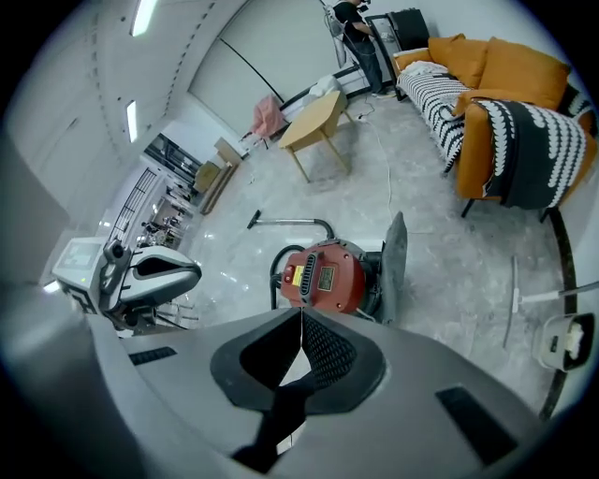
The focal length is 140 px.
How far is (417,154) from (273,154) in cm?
237.2

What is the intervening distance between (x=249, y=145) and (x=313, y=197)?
3381 millimetres

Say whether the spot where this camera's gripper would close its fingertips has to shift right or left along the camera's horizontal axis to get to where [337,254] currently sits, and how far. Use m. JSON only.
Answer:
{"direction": "right", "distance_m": 0.104}

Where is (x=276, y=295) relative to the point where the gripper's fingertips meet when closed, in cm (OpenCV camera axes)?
(-16.3, 33.9, 87.2)

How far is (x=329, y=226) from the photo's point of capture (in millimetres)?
942

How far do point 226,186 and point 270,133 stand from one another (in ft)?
6.965

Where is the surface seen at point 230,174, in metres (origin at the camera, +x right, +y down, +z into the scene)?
(-2.179, -2.088, 3.963)

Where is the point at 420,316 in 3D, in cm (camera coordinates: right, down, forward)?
(52.5, 33.1, 46.2)

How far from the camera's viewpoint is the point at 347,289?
305mm

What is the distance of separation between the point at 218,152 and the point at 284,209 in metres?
4.433

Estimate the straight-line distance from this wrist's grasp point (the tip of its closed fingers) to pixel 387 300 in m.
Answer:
0.276

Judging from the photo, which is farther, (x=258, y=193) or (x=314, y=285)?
(x=258, y=193)

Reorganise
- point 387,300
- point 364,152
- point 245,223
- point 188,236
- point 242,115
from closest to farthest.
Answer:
1. point 387,300
2. point 364,152
3. point 245,223
4. point 242,115
5. point 188,236

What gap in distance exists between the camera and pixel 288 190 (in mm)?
1499

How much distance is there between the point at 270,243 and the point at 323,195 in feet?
2.088

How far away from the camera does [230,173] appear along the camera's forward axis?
3965 mm

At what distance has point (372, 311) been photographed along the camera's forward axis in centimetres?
33.1

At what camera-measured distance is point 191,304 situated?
196.0cm

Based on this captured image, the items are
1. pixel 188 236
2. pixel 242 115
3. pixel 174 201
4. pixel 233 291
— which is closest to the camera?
pixel 233 291

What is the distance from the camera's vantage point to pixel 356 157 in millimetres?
1103

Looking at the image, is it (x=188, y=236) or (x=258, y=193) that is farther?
(x=188, y=236)

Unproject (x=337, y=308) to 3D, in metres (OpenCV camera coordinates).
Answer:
(0.086, 0.155, 0.302)

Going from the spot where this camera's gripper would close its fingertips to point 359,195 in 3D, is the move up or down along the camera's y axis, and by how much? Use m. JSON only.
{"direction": "up", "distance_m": 0.365}

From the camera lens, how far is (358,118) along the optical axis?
51.32 inches

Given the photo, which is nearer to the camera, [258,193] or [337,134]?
[337,134]

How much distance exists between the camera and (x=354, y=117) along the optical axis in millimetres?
1420

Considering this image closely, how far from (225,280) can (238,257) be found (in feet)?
1.061
